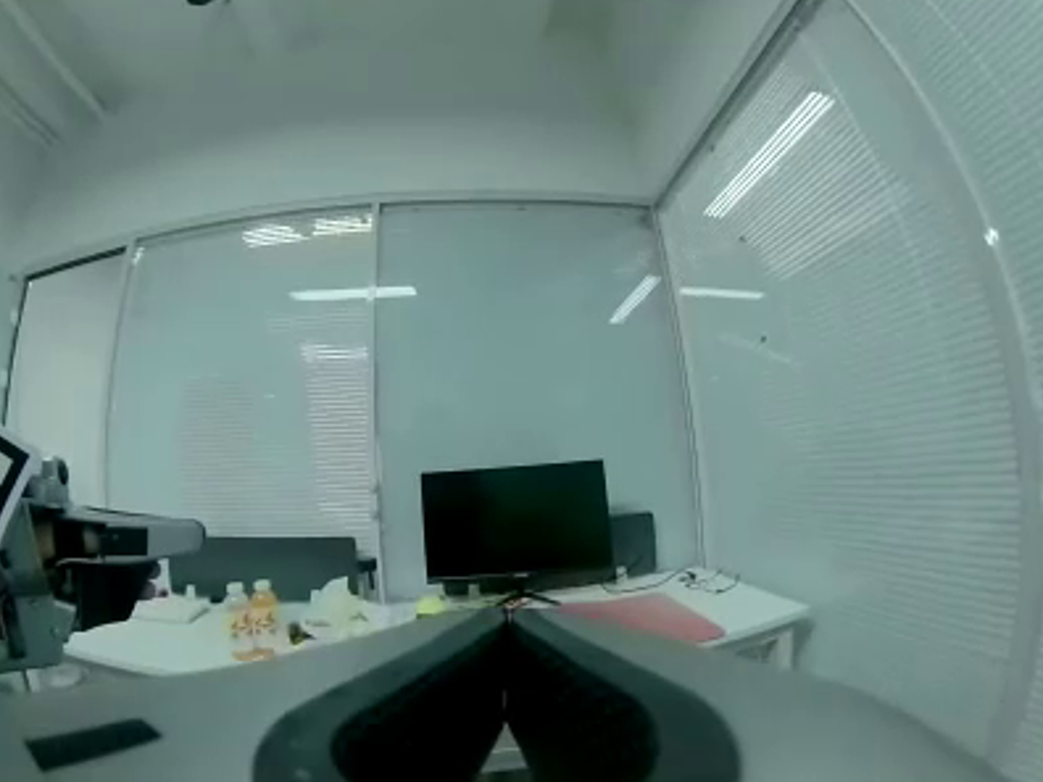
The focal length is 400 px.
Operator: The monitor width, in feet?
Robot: 1.2 feet
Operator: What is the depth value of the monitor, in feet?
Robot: 4.2 feet
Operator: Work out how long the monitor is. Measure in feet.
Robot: 2.0 feet
